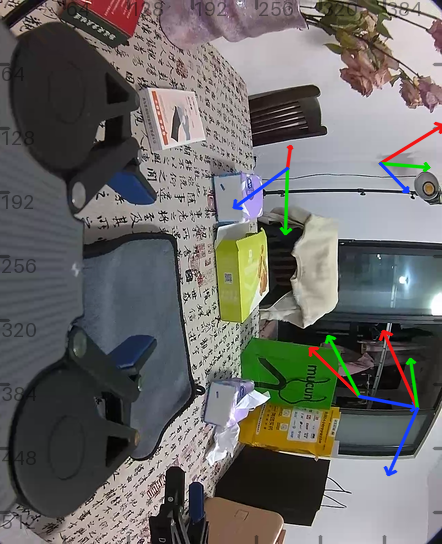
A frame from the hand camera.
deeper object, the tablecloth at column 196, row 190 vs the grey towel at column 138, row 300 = tablecloth
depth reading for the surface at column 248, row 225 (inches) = 26.7
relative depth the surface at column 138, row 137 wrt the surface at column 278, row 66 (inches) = -10.3
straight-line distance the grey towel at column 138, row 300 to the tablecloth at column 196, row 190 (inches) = 9.3
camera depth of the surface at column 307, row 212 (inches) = 51.5
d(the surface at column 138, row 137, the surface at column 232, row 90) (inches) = 17.6
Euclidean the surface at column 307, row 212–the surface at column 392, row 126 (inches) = 27.0
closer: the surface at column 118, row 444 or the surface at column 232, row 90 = surface at column 118, row 444
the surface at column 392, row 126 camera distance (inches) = 33.2
